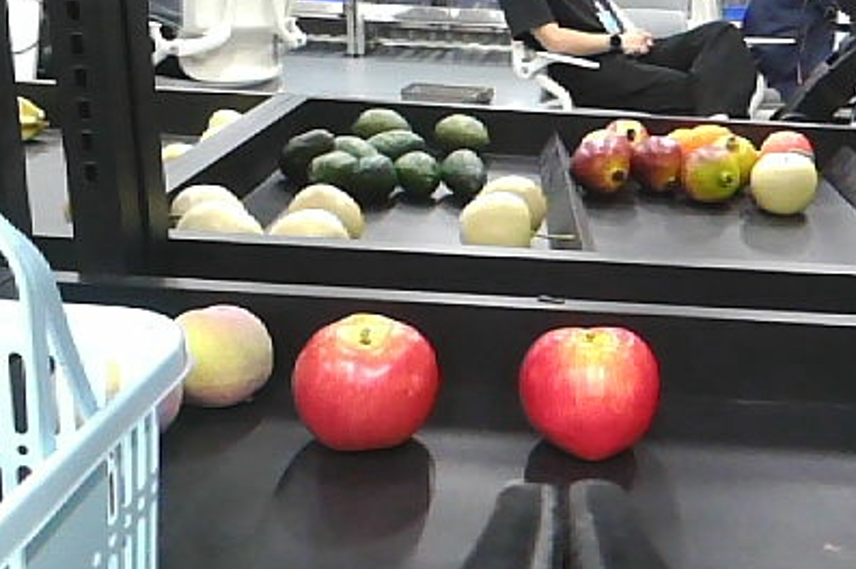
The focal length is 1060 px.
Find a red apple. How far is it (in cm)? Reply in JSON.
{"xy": [591, 378], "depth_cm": 71.0}
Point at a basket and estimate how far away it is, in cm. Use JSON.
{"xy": [16, 544], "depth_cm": 37.5}
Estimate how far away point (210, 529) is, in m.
0.643
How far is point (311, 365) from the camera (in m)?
0.714
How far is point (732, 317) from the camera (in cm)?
83.1
